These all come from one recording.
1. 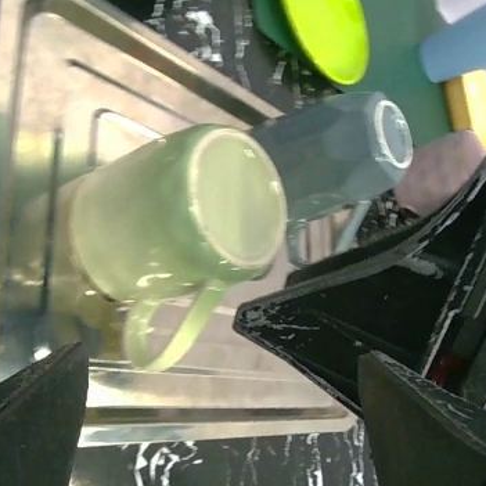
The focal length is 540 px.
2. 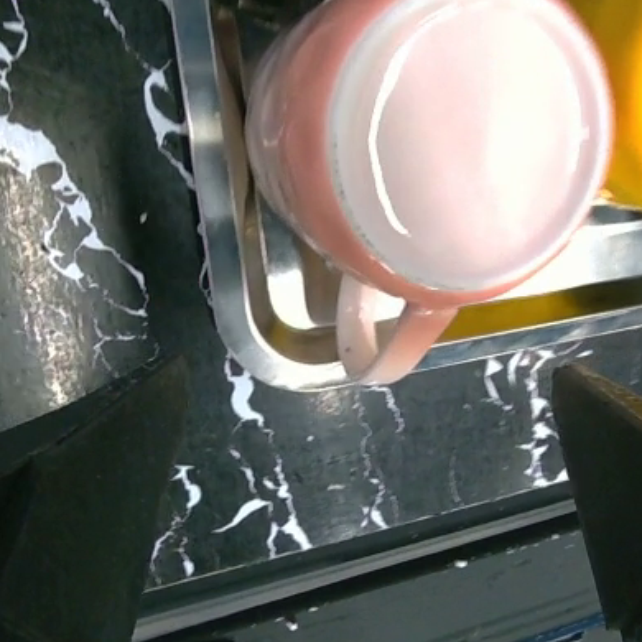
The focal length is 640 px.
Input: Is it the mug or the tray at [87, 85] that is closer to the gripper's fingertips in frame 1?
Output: the mug
